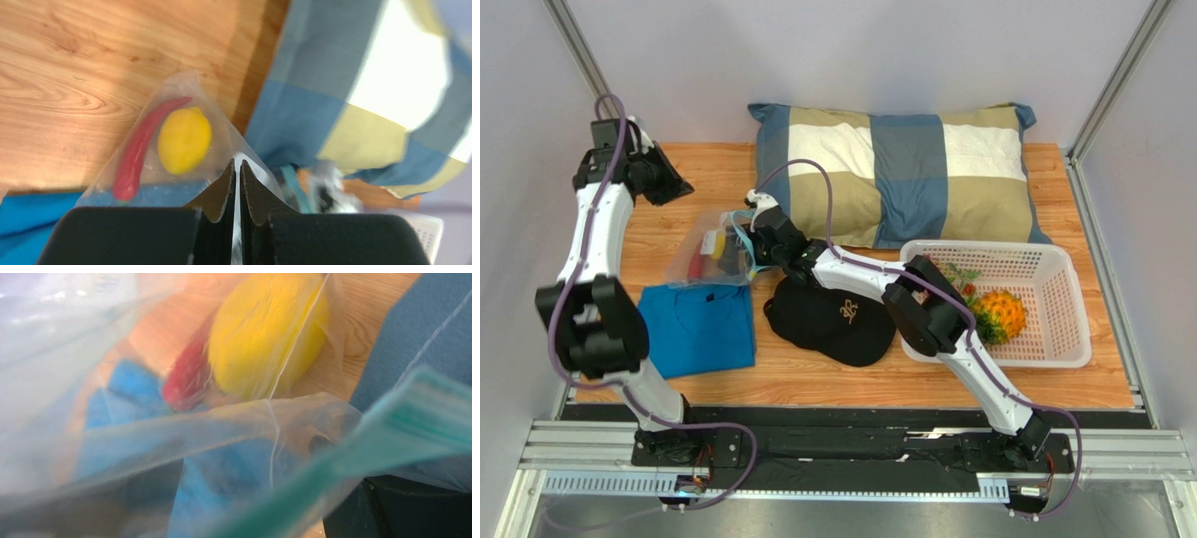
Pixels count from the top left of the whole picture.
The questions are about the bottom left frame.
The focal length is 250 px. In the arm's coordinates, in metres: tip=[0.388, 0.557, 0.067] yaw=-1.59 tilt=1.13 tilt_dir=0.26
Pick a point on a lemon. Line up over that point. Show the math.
Lemon: at (266, 335)
Spot straight below the gripper: (276, 444)
Error right in the image ≈ 0.020 m, ignoring height (the point only appears left of the landing spot because of the viewpoint)
Error up in the image ≈ 0.060 m
Image right, in the arm's axes = (cos(yaw), sin(yaw)) = (cos(-1.59), sin(-1.59)) = (-0.019, -1.000)
Image up, in the arm's axes = (-sin(yaw), cos(yaw)) = (1.000, -0.019)
Move = error right · image right + error up · image up = 0.020 · (-0.019, -1.000) + 0.060 · (1.000, -0.019) = (0.060, -0.021) m
Target = tip + move = (0.388, 0.557) + (0.060, -0.021) = (0.448, 0.536) m
Length of the move = √(0.060² + (-0.021)²) = 0.064 m
Lined up before the move (within 0.02 m)? 0.064 ≥ 0.02, so no
